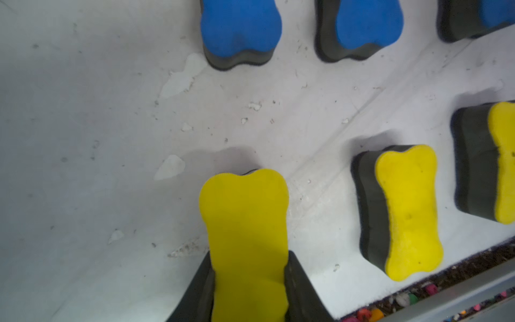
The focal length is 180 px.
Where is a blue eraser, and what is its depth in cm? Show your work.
Position in the image: (240, 25)
Edge pixels: (201, 34), (280, 34)
Apparent size = 280 - 201 = 79 px
Real size ≈ 3.6 cm
Distance = focal length · real size / apparent size = 180 · 3.6 / 79 = 8.2 cm
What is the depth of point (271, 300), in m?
0.07
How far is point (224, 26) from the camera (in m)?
0.08
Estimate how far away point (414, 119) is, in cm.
12.0
